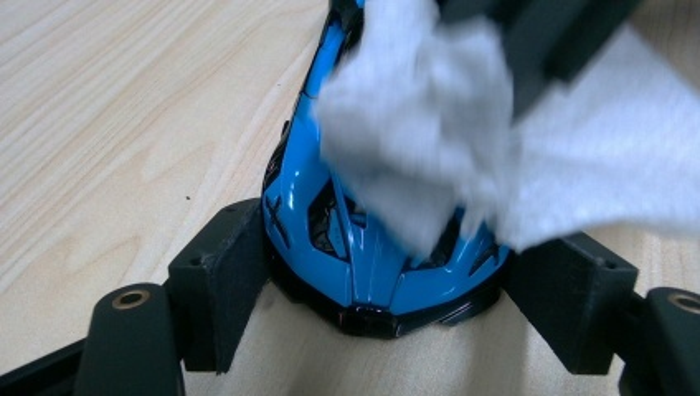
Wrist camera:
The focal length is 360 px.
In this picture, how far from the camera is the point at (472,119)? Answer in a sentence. Seen from the camera, the point at (472,119) lies at a depth of 62 millimetres.
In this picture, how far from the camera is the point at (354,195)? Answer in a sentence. Seen from the camera, the point at (354,195) lies at a depth of 76 millimetres.
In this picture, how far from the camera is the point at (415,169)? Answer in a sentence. Seen from the camera, the point at (415,169) lies at a depth of 63 millimetres.
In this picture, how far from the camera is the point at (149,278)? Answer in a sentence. Seen from the camera, the point at (149,278) lies at a depth of 110 millimetres.
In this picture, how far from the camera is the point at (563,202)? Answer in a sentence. Seen from the camera, the point at (563,202) lies at a depth of 71 millimetres.
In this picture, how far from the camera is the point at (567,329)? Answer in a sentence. Seen from the camera, the point at (567,329) lies at a depth of 69 millimetres.
